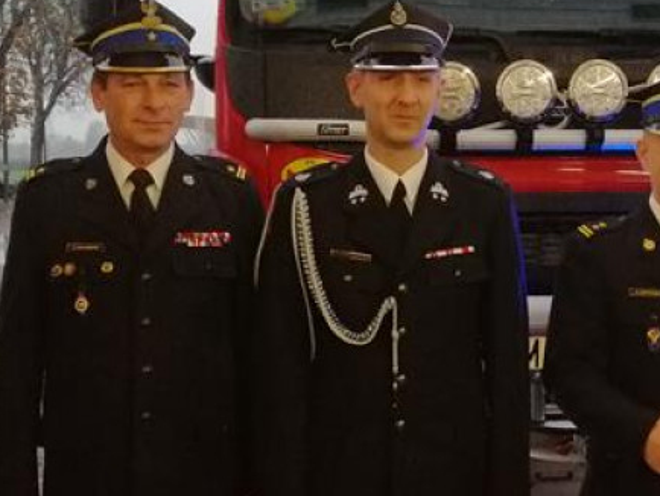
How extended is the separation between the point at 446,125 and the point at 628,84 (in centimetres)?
67

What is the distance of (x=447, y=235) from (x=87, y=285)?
818 mm

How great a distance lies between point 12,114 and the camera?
164ft

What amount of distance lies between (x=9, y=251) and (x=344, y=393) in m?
0.80

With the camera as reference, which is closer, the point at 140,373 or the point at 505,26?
the point at 140,373

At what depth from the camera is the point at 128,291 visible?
9.83ft

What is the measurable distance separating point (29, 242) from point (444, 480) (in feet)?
3.54

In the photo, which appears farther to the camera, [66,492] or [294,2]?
[294,2]

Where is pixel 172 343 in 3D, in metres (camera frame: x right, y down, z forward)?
(-0.35, 0.21, 3.00)

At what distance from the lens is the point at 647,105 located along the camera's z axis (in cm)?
310

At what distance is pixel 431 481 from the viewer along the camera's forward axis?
2.95 metres

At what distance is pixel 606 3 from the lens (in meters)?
4.50

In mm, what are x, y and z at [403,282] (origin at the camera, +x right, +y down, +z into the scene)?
(168, 77, 2949)

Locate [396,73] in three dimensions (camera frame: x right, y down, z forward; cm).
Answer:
(15, -40, 294)

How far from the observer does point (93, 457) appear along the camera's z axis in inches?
118

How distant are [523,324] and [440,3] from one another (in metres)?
1.76

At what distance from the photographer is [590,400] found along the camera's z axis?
298cm

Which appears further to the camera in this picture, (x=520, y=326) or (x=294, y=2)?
(x=294, y=2)

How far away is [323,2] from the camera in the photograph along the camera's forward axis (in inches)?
176

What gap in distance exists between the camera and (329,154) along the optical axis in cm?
426

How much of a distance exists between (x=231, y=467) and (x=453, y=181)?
2.74ft
